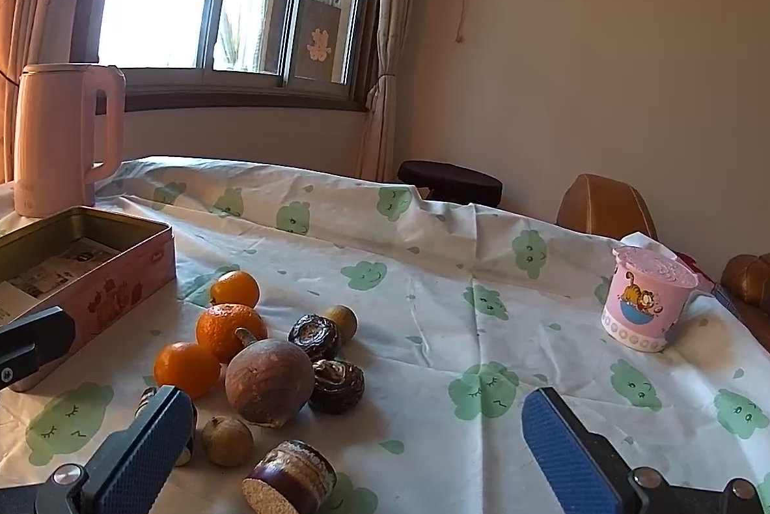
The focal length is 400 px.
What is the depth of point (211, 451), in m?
0.170
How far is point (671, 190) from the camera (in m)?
1.821
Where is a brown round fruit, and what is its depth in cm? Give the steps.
Location: (270, 378)
Opposite edges: (240, 352), (299, 411)
Span in the image = √((299 - 240)² + (411 - 352)²) = 83 px
True span ≈ 4.2 cm
Distance from the camera = focal length · true span / span in the image = 400 · 4.2 / 83 = 20.2 cm
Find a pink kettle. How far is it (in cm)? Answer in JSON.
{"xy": [56, 172], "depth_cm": 42.3}
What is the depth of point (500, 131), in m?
2.293
